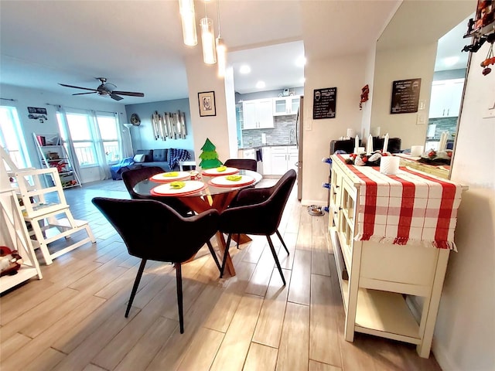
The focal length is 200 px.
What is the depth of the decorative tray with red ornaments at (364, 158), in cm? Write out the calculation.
Opposite edges: (344, 158), (380, 158)
True size ≈ 23.3 cm
Size in pixels = 380 - 344 = 36 px
Distance = focal length * true size / size in pixels = 200 * 23.3 / 36 = 129.4 cm
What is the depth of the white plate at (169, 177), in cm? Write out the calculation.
Opposite edges: (149, 179), (190, 174)
True size ≈ 38.8 cm
Size in pixels = sqrt((190 - 149)^2 + (179 - 174)^2) = 41 px
Distance = focal length * true size / size in pixels = 200 * 38.8 / 41 = 189.3 cm
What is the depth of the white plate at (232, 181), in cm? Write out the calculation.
Opposite edges: (209, 182), (255, 179)
True size ≈ 38.0 cm
Size in pixels = sqrt((255 - 209)^2 + (182 - 179)^2) = 46 px
Distance = focal length * true size / size in pixels = 200 * 38.0 / 46 = 165.2 cm
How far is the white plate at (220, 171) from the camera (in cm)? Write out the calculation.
Opposite edges: (201, 173), (238, 169)
True size ≈ 37.6 cm
Size in pixels = sqrt((238 - 201)^2 + (173 - 169)^2) = 37 px
Distance = focal length * true size / size in pixels = 200 * 37.6 / 37 = 203.2 cm
